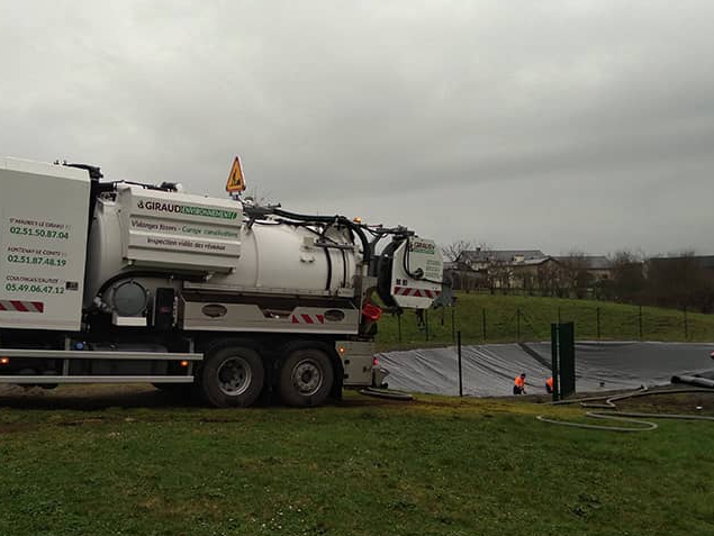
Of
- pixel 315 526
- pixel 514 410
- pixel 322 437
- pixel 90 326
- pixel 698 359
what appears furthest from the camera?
pixel 698 359

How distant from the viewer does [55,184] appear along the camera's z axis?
9.38 m

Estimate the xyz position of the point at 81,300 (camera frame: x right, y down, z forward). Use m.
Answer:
(-3.90, 0.46, 9.66)

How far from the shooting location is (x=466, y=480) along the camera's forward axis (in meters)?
6.69

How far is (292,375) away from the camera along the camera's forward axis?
11.4m

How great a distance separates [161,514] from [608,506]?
153 inches

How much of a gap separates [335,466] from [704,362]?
86.6 ft

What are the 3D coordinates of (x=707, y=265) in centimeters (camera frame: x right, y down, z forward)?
(3093, -11, 6493)

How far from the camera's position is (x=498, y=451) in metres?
8.02

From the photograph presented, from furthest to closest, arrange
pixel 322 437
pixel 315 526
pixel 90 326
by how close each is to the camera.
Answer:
pixel 90 326, pixel 322 437, pixel 315 526

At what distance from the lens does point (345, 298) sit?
40.0ft

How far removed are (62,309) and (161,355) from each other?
1571 millimetres

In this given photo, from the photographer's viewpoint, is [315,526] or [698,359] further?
[698,359]

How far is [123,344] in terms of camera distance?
1021 centimetres

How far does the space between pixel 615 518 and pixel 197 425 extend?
200 inches

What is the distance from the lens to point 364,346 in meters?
12.4

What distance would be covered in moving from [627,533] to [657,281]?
191ft

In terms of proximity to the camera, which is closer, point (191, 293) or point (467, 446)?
point (467, 446)

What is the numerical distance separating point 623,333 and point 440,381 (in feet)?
73.3

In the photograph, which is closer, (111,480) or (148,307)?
(111,480)

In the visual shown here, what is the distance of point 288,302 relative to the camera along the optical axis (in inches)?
453

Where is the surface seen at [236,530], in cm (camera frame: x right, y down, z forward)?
(-85, 186, 485)

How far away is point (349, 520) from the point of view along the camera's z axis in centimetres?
520
